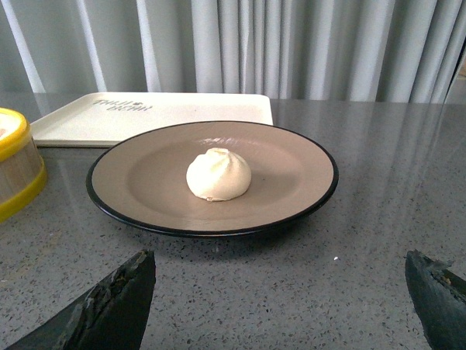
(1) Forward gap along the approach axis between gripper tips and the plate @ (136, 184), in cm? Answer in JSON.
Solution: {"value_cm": 17.6}
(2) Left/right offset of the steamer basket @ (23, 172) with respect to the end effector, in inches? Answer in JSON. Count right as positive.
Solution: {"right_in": -9.3}
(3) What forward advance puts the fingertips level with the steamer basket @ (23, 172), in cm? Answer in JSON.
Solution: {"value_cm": 19.9}
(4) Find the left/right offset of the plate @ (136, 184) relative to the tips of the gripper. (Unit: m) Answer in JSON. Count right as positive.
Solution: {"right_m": -0.113}
